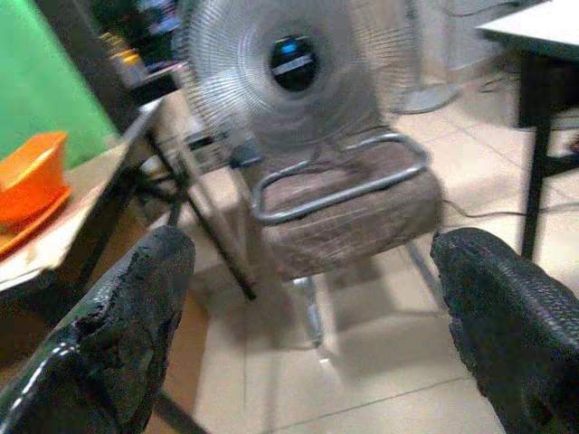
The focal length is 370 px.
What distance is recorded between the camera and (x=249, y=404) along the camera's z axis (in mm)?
891

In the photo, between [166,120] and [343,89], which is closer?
[343,89]

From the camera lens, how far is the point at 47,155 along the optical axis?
453 millimetres

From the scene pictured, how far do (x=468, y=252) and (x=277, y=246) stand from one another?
0.68 metres

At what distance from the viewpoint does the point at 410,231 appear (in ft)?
2.39

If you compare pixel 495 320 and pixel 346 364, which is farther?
pixel 346 364

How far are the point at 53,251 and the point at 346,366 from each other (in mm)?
712

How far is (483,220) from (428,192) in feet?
1.69

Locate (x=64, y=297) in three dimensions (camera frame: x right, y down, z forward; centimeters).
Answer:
(-23.9, 8.9, 38.6)

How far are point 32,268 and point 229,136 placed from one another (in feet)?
1.49

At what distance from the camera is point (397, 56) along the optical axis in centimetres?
63.6

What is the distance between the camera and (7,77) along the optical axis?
0.55 metres

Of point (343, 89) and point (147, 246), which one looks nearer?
point (147, 246)

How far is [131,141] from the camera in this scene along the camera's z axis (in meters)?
0.63

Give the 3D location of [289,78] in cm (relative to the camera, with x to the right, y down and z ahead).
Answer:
(0.0, -23.9, 63.9)

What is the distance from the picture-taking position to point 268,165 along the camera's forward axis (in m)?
0.93

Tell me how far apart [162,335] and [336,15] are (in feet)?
2.12

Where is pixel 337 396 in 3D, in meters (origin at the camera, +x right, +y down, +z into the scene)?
(0.111, 0.420, 0.838)

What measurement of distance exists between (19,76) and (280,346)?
0.82 m

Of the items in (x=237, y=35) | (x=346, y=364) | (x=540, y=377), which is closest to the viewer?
(x=540, y=377)

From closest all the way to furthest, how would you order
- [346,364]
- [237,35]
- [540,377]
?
[540,377], [237,35], [346,364]

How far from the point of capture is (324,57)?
624mm

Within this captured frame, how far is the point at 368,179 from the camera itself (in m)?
0.76
